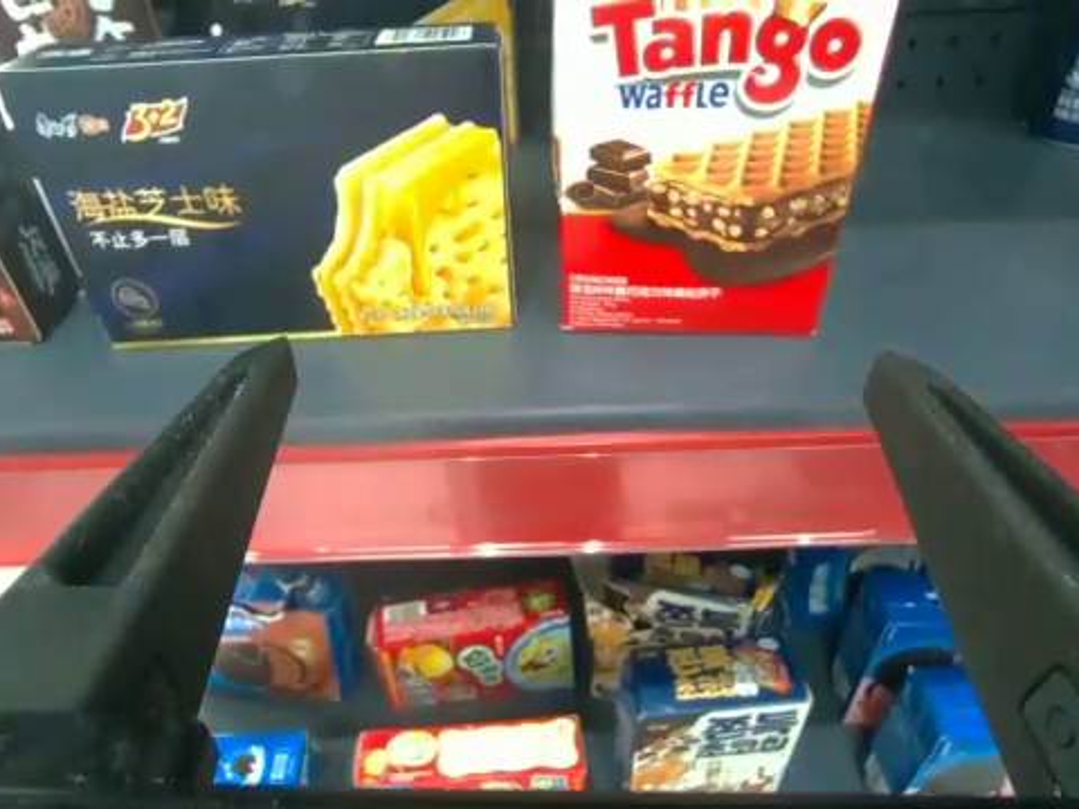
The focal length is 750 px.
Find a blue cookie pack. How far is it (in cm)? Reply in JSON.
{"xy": [934, 756], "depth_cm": 47.0}
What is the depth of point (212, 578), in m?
0.096
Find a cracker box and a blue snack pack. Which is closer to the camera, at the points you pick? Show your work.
Cracker box: at (713, 91), depth ≈ 23.1 cm
Blue snack pack: at (259, 756), depth ≈ 49.0 cm
Depths: 23.1 < 49.0
Closer: cracker box
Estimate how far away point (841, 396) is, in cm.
26.0
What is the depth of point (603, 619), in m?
0.547
